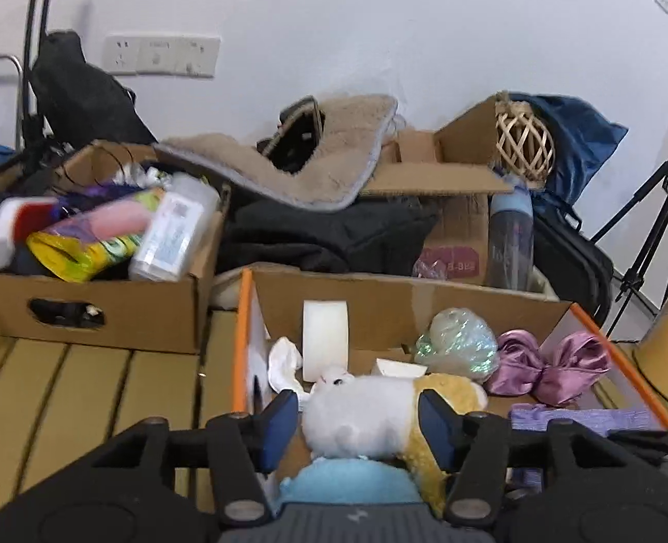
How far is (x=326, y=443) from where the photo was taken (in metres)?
0.201

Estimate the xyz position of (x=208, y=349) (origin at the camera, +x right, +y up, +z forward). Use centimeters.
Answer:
(-10.1, -6.1, 29.2)

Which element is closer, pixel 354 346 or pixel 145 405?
pixel 145 405

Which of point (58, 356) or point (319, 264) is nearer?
point (58, 356)

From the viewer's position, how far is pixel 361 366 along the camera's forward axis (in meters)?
0.306

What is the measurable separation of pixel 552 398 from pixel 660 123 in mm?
1241

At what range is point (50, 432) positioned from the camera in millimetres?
189

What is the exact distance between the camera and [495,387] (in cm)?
29.7

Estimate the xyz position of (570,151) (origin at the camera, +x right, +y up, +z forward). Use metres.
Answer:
(0.492, 0.266, 0.679)

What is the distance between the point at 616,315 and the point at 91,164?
4.385ft

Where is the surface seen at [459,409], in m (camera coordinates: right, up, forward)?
(0.074, -0.082, 0.211)

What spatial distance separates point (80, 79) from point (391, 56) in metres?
0.606

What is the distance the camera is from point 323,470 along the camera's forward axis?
0.599 ft

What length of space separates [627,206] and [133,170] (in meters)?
1.075

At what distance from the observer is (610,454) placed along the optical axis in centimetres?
6.7

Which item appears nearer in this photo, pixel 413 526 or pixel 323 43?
pixel 413 526

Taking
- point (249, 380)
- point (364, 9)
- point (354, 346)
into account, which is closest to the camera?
point (249, 380)

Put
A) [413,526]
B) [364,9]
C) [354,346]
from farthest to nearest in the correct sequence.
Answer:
[364,9]
[354,346]
[413,526]

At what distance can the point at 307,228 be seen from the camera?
36.6cm

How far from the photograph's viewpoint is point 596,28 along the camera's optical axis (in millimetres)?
709

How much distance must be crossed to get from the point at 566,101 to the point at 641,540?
90.6 cm

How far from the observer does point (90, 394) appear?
22.5cm

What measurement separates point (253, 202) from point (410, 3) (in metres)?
0.615
